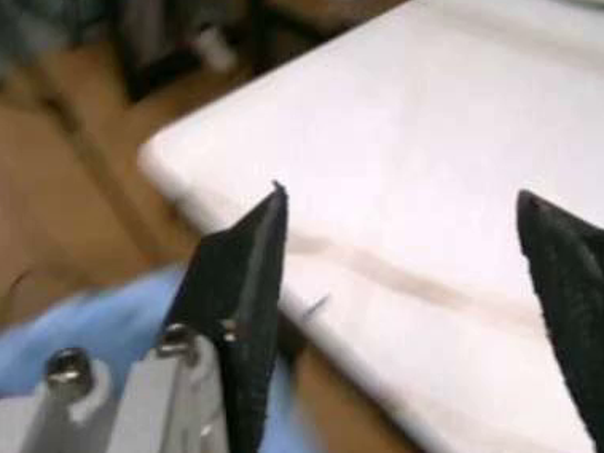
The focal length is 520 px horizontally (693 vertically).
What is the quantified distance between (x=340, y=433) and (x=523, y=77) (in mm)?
824

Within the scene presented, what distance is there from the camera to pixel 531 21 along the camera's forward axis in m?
0.60

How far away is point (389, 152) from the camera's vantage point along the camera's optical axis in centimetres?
44.2

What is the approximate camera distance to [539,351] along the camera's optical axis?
0.985 ft

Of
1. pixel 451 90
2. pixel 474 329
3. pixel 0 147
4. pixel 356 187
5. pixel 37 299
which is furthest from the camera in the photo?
pixel 0 147

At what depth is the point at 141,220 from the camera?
1686 mm

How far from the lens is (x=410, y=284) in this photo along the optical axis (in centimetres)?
34.2

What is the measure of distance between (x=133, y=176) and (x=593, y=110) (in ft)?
5.29

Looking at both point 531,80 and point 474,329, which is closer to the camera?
point 474,329

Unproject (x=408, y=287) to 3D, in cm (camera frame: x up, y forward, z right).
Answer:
(-3.1, 34.1, 7.2)

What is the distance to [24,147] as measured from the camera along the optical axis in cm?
199.0

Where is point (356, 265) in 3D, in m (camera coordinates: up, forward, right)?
(-0.020, 0.358, 0.038)

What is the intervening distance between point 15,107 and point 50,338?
2219 mm

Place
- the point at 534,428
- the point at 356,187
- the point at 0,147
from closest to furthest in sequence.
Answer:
the point at 534,428
the point at 356,187
the point at 0,147

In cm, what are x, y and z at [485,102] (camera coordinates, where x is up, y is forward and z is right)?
(9.0, 48.7, 17.8)

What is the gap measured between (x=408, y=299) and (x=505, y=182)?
0.14 meters

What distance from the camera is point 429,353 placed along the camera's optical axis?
305 mm

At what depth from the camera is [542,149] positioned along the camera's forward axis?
0.43 m

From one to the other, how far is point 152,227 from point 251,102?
48.44 inches

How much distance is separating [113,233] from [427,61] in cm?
132.0

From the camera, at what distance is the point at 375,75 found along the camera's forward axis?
531 millimetres

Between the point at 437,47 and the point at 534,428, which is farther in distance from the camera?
the point at 437,47

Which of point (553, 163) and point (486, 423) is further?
point (553, 163)
